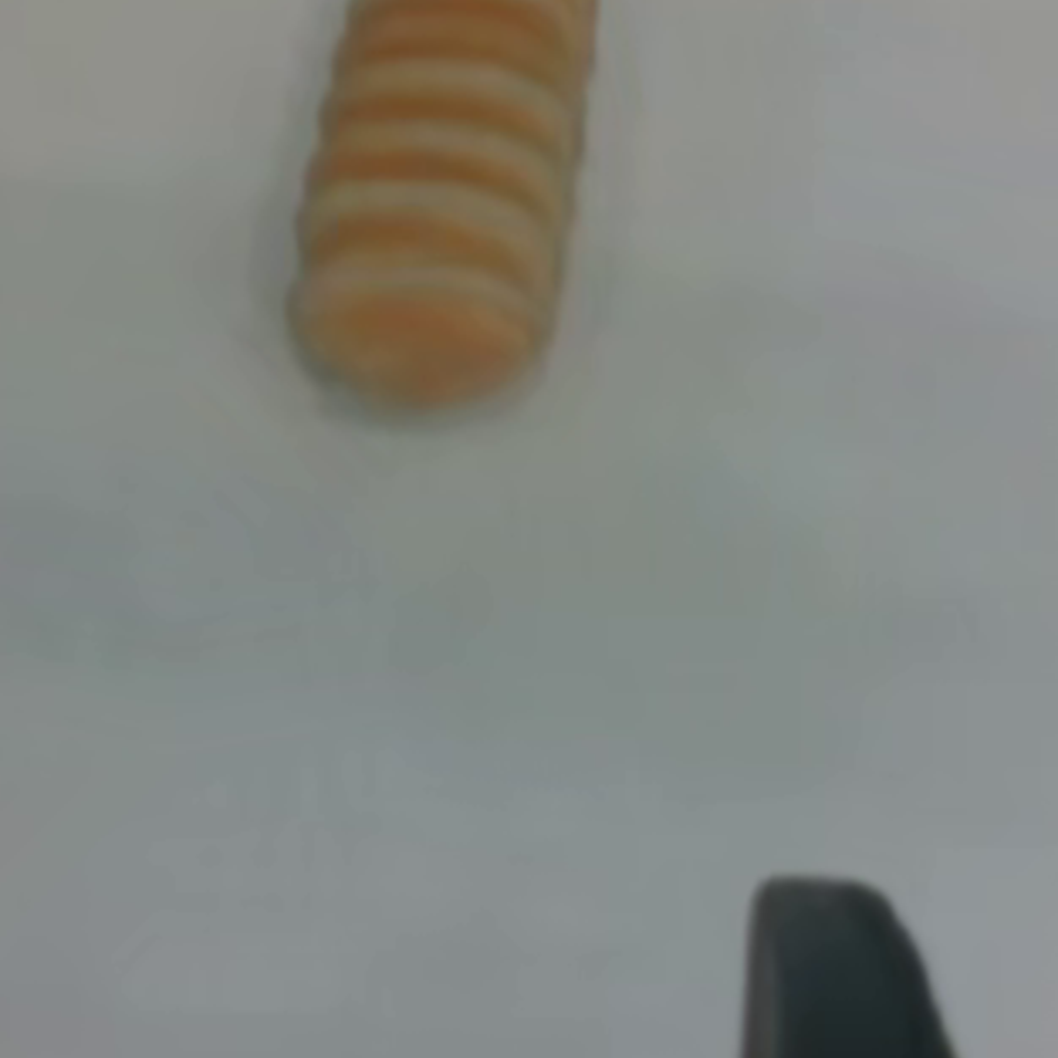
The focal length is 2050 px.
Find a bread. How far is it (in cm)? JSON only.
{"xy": [454, 109], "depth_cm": 47.6}
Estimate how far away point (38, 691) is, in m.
0.45
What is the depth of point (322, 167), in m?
0.48
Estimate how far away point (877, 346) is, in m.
0.50
